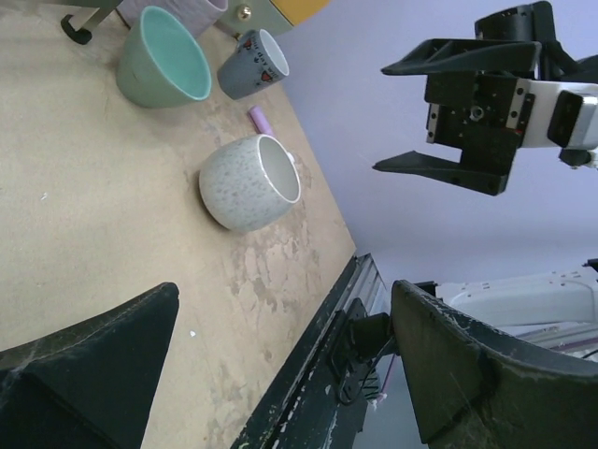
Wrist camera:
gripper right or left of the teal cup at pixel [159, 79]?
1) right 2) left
1
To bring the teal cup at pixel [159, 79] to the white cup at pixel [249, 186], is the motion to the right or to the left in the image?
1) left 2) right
2
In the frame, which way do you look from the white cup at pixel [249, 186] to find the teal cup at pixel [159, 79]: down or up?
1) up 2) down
1
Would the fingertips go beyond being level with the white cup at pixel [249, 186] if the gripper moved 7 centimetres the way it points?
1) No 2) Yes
1
